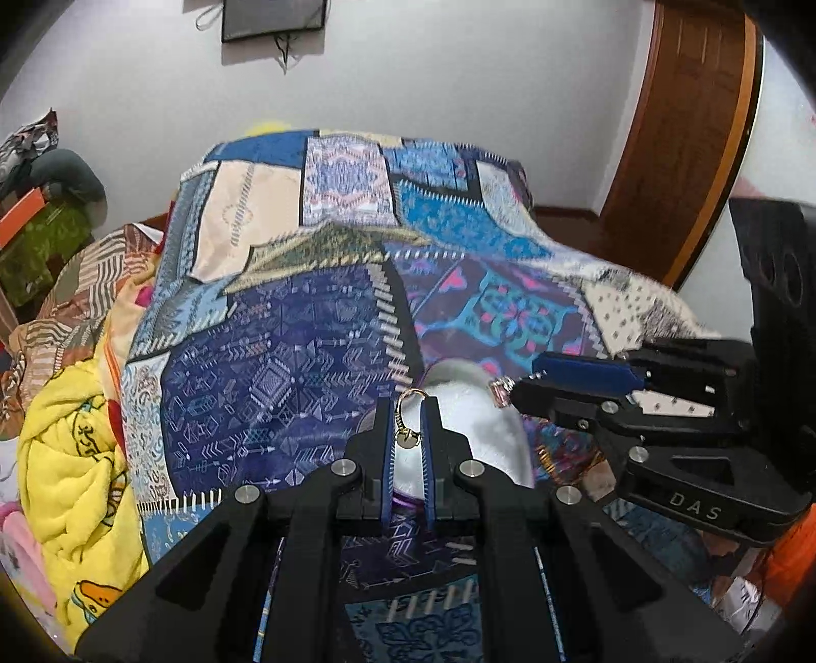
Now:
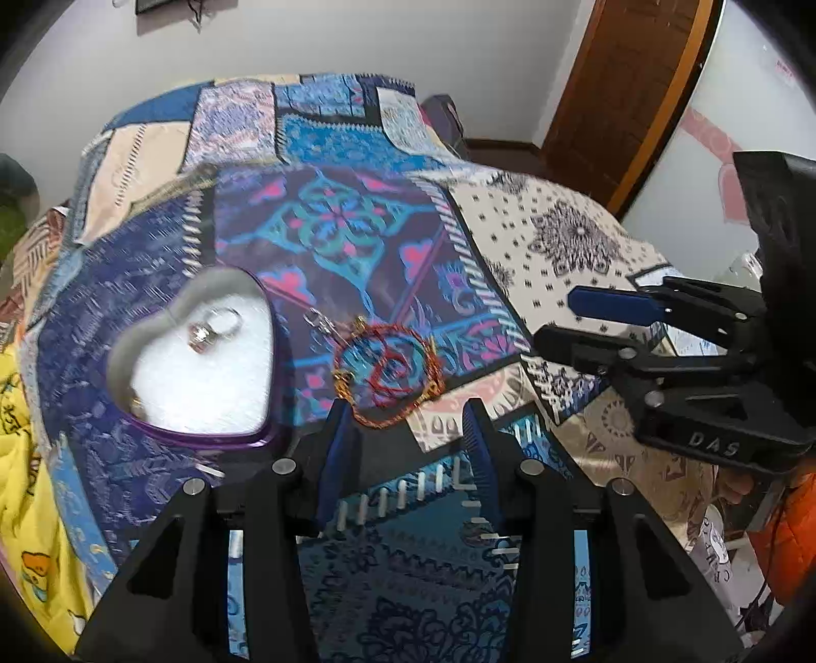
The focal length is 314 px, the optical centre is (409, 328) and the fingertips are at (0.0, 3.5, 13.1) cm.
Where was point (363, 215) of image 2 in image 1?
[535, 315]
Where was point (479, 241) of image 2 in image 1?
[607, 339]
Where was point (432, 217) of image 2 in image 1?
[577, 318]
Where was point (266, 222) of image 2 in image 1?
[461, 314]
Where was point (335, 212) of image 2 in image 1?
[513, 310]
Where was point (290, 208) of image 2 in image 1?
[478, 302]
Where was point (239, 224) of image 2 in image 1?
[434, 310]
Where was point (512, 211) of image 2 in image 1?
[623, 309]
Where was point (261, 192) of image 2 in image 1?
[445, 280]
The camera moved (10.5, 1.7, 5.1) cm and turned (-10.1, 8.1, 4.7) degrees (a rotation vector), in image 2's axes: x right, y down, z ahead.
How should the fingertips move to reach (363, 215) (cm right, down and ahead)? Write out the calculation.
Match in image 1: (535, 315)
Lens distortion: too large to triangulate
Estimated depth ≈ 22.1 cm
Right of the camera ≈ -3.4 cm
Down from the camera ≈ -8.4 cm
From the fingertips = (right, down, depth) - fingertips = (-3.4, -8.4, 22.1) - (0.0, 3.5, 13.1) = (-3.4, -11.9, 9.0) cm
Is that point where the fingertips would close? no
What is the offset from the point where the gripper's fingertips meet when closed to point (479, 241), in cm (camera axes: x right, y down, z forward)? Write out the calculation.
Match in image 1: (607, 339)
Lens distortion: too large to triangulate
Estimated depth ≈ 25.2 cm
Right of the camera ≈ 5.8 cm
Down from the camera ≈ -7.3 cm
From the fingertips = (right, down, depth) - fingertips = (5.8, -7.3, 25.2) - (0.0, 3.5, 13.1) = (5.8, -10.8, 12.1) cm
Is that point where the fingertips would close? no
